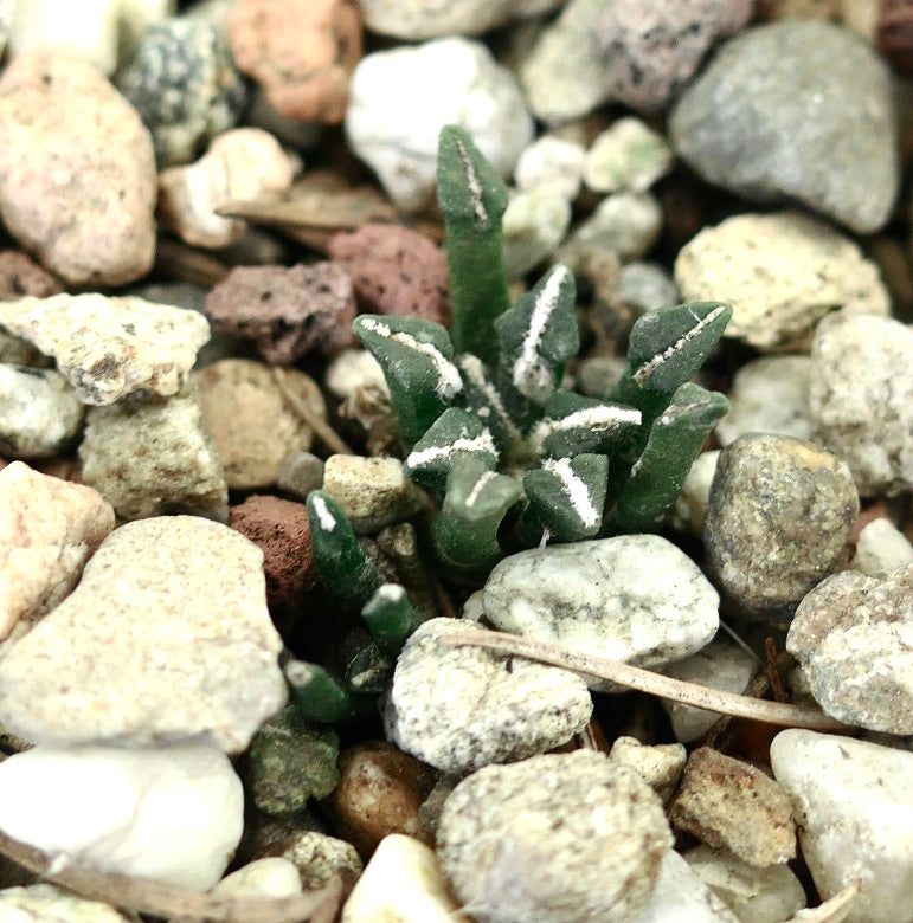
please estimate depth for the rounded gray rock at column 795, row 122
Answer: About 14.7 centimetres.
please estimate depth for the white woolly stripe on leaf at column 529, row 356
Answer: About 13.4 centimetres.
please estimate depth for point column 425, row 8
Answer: About 15.5 centimetres.
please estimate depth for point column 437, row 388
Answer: About 12.9 centimetres.
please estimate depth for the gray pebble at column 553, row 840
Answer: About 10.8 centimetres.
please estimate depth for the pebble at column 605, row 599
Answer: About 12.5 centimetres.
